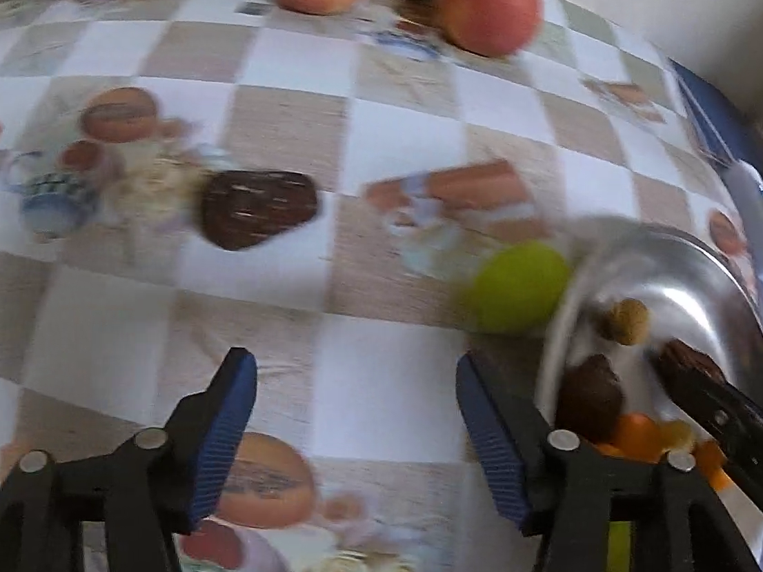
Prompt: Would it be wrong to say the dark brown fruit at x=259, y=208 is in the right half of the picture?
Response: yes

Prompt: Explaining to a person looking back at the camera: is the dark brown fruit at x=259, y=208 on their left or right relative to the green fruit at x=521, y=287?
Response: right

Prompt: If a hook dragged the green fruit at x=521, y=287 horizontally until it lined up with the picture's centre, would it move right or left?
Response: left

